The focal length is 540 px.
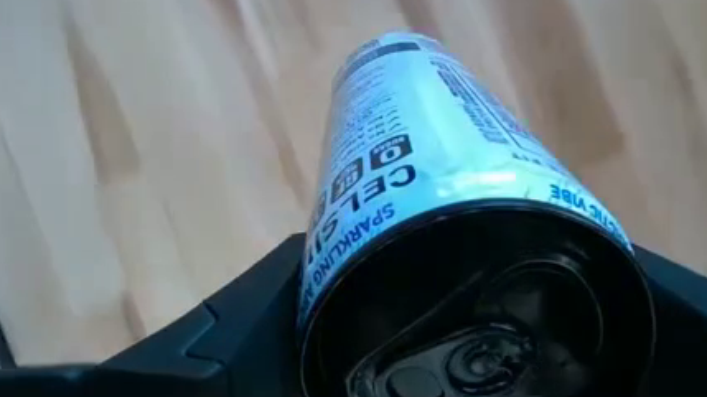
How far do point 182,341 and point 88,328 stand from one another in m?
0.336

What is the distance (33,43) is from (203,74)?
0.380 ft

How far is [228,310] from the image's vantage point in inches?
2.90

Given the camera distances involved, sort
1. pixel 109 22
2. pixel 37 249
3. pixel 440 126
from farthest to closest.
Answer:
pixel 37 249, pixel 109 22, pixel 440 126

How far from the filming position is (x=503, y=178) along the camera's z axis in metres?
0.073

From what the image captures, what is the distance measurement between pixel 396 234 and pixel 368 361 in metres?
0.020

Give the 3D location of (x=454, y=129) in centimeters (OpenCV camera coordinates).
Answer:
(1.8, -1.2, 9.1)

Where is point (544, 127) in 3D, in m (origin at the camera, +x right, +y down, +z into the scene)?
(0.105, -0.039, 0.282)

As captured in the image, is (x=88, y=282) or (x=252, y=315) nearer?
(x=252, y=315)

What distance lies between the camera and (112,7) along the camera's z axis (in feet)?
1.110

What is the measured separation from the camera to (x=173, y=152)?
1.107 feet

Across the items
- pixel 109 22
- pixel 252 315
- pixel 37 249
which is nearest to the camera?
pixel 252 315

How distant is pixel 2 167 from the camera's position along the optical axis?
367 millimetres

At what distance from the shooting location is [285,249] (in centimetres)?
9.8

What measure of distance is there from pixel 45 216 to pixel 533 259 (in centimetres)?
36.3

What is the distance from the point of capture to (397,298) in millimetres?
75

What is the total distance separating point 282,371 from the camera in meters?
0.083

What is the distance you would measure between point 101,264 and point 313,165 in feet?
0.497

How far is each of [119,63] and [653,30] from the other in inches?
12.28

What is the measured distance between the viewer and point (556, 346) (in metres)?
0.078

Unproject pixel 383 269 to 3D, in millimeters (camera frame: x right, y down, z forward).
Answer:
(4, 10, 73)

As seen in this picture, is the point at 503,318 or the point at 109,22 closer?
the point at 503,318

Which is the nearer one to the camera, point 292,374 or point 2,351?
point 292,374
